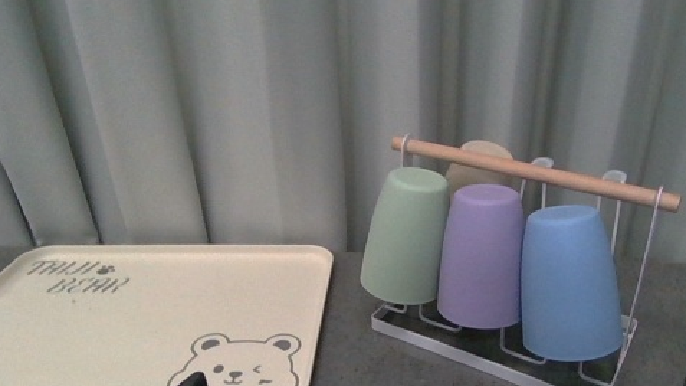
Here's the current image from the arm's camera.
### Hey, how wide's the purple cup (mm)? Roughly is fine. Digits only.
64

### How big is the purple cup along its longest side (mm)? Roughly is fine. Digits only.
118

